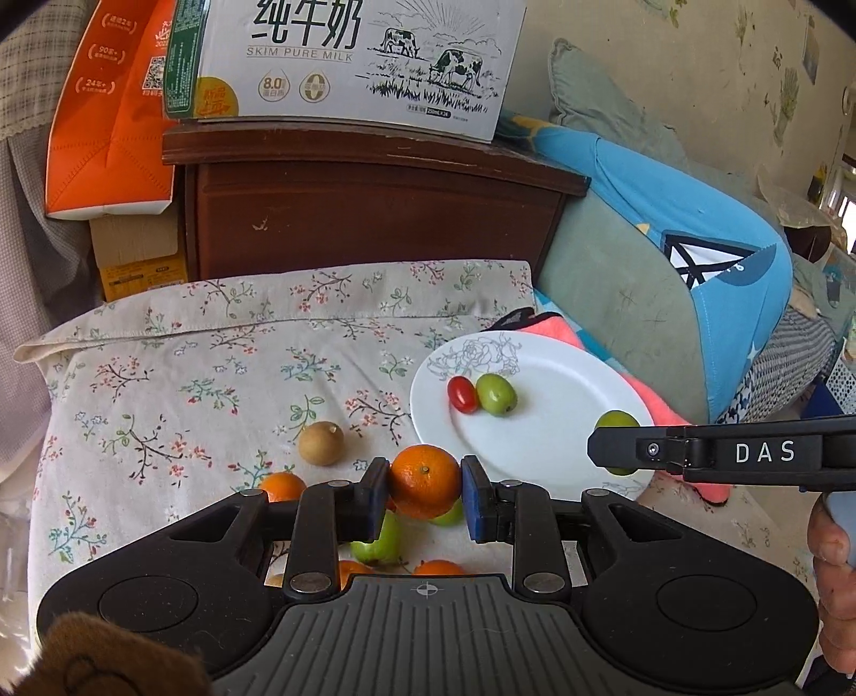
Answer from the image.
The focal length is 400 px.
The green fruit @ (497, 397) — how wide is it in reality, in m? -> About 0.027 metres
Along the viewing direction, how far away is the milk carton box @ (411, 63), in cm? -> About 33.1 centimetres
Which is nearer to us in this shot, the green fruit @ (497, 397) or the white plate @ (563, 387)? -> The green fruit
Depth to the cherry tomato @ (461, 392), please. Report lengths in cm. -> About 29.9 centimetres
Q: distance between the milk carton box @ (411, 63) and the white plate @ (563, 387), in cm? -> About 36.6 centimetres
